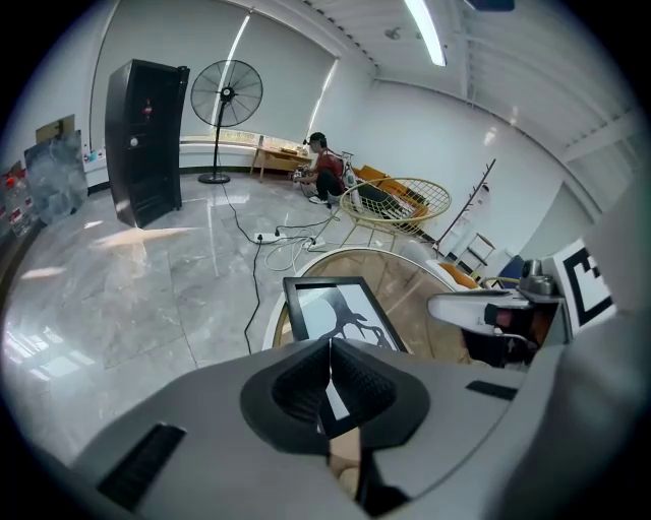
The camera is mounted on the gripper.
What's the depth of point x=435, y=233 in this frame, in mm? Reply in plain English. In this image, the depth of point x=435, y=233 is roughly 2456 mm.
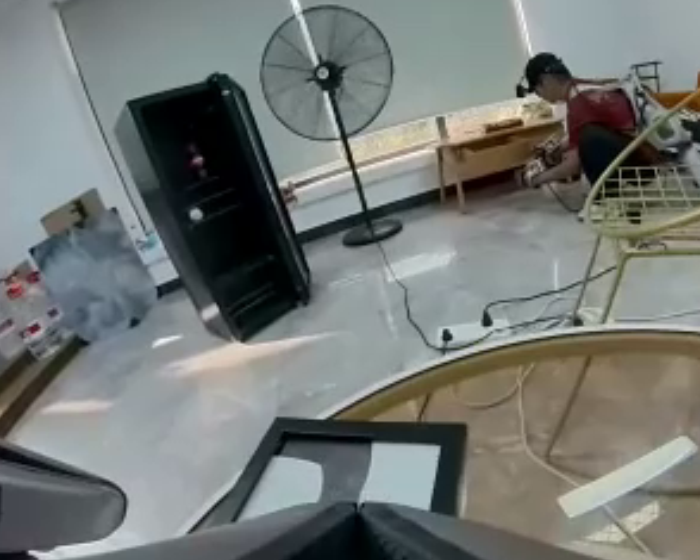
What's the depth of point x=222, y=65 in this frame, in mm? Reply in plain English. In this image, the depth of point x=222, y=65 is roughly 2431 mm.
